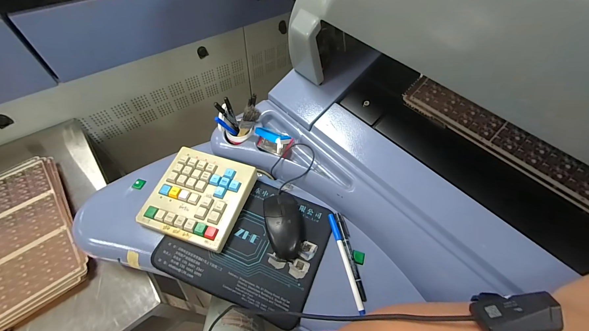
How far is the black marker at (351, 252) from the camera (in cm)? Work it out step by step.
Edges: (337, 212), (366, 300)
Actual size across the view ≈ 15.4 cm
Apparent size = √((366 − 337)² + (300 − 212)²) = 93 px
Focal length ≈ 250 px
Depth = focal length × actual size ÷ apparent size = 250 × 15.4 ÷ 93 = 41.4 cm
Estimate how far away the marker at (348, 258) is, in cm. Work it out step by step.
Edges: (331, 213), (364, 314)
Actual size across the view ≈ 17.0 cm
Apparent size = √((364 − 331)² + (314 − 213)²) = 106 px
Depth = focal length × actual size ÷ apparent size = 250 × 17.0 ÷ 106 = 40.1 cm
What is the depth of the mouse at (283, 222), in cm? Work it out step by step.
Edges: (276, 194), (292, 259)
Actual size across the view ≈ 11.6 cm
Apparent size = √((292 − 276)² + (259 − 194)²) = 67 px
Depth = focal length × actual size ÷ apparent size = 250 × 11.6 ÷ 67 = 43.3 cm
